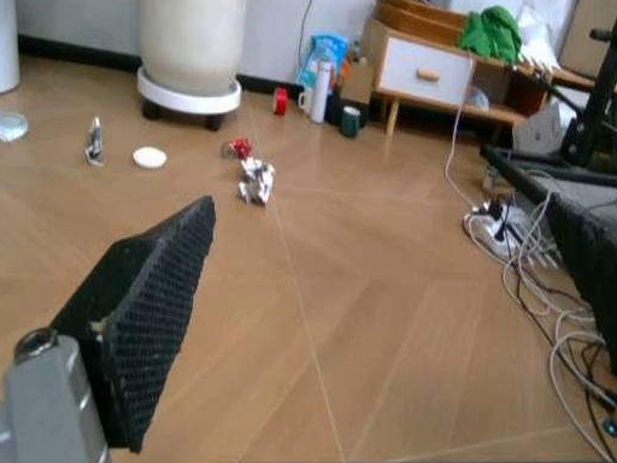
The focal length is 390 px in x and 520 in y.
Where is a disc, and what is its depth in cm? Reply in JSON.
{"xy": [148, 158], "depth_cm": 120.4}
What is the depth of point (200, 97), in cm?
143.9
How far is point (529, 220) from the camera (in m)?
1.484
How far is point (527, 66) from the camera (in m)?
2.015
